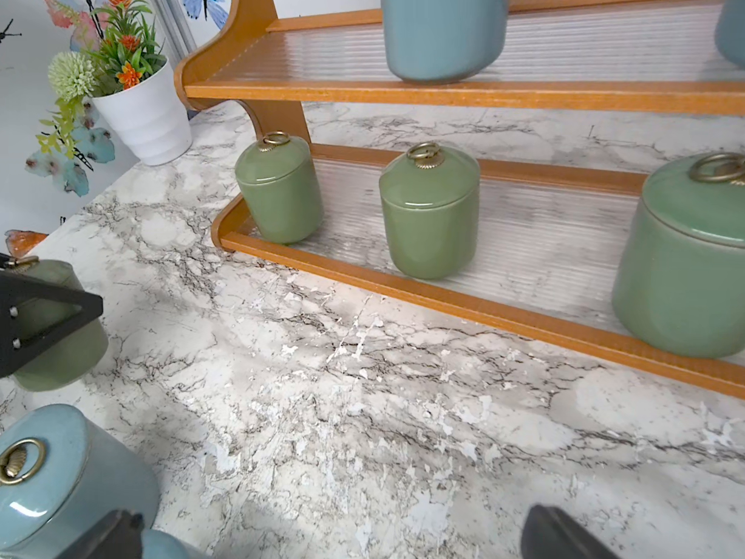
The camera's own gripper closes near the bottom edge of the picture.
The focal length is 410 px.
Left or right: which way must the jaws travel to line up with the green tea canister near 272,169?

left

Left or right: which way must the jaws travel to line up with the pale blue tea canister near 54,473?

left

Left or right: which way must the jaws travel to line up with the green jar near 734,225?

right

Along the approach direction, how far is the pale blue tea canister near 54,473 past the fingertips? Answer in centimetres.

10.0

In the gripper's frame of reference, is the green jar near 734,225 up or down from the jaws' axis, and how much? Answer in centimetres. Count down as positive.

-3.1

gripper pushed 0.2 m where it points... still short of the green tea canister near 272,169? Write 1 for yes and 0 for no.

1

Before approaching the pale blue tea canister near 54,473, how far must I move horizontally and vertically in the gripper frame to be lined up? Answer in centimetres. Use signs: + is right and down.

(-15.5, 9.3)

